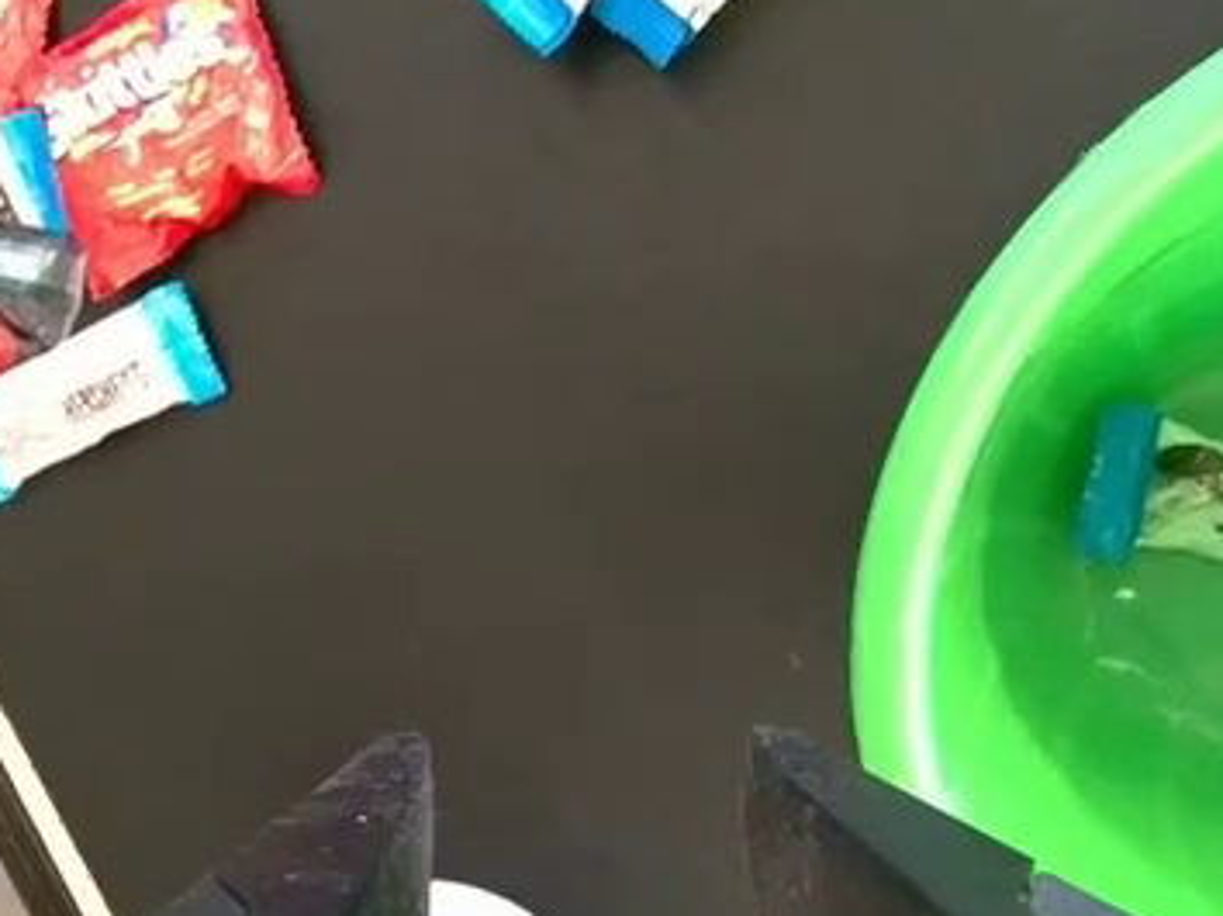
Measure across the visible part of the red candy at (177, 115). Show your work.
Real size ≈ 6.9 cm
Edges: (55, 158), (280, 79)
Apparent size = √((280 - 55)² + (158 - 79)²) = 238 px
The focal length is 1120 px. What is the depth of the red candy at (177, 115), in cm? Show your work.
Depth = focal length × real size / apparent size = 1120 × 6.9 / 238 = 32.5 cm
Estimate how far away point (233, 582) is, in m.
0.340
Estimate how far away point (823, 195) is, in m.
0.268
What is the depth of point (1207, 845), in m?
0.231
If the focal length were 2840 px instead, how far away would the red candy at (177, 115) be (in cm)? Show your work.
Depth = focal length × real size / apparent size = 2840 × 6.9 / 238 = 82.3 cm
